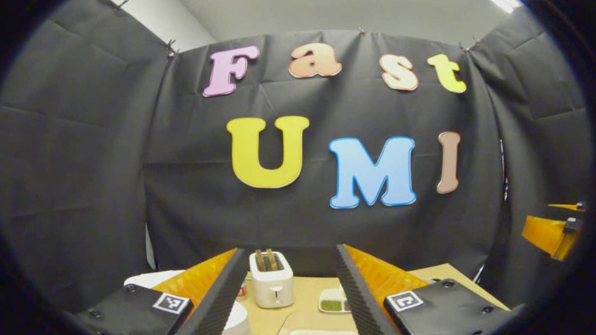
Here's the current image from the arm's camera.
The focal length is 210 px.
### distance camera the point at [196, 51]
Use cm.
~92.6 cm

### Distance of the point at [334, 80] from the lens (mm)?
~830 mm

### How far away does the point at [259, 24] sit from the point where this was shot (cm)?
~180.1 cm

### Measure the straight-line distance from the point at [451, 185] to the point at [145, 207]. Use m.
~1.507 m

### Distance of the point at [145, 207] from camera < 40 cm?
Nope

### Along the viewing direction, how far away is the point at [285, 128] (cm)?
~83.4 cm

